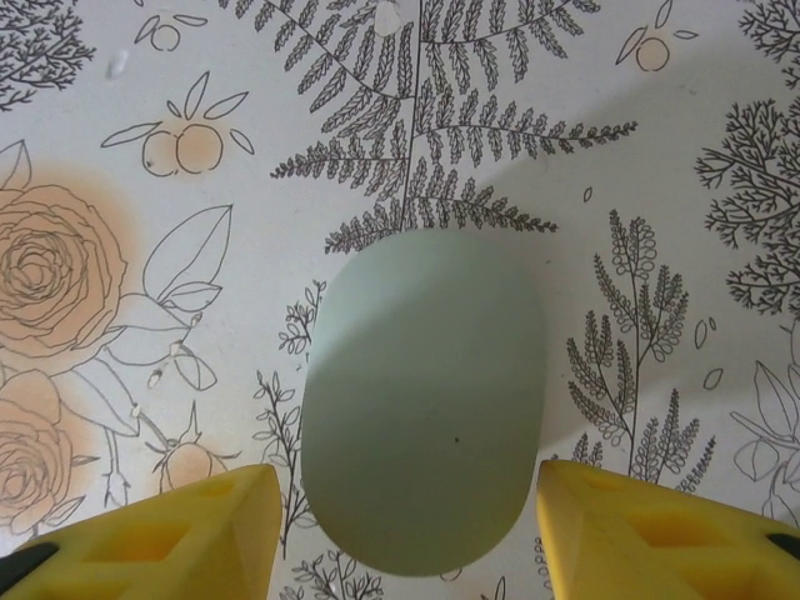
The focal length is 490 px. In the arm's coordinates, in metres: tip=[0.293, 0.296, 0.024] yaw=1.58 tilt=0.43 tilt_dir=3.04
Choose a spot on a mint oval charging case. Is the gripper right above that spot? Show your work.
Mint oval charging case: at (425, 400)
Where the gripper would land: (409, 485)
Gap right in the image ≈ 0.002 m
Gap up in the image ≈ 0.019 m
Image right, in the arm's axes = (cos(yaw), sin(yaw)) = (cos(1.58), sin(1.58)) = (-0.009, 1.000)
Image up, in the arm's axes = (-sin(yaw), cos(yaw)) = (-1.000, -0.009)
Move = gap right × image right + gap up × image up = 0.002 × (-0.009, 1.000) + 0.019 × (-1.000, -0.009) = (-0.019, 0.002) m
New position = tip + move = (0.293, 0.296) + (-0.019, 0.002) = (0.274, 0.298) m
Length of the move = √((-0.019)² + 0.002²) = 0.019 m
Lined up (within 0.02 m)? 0.019 < 0.02, so yes
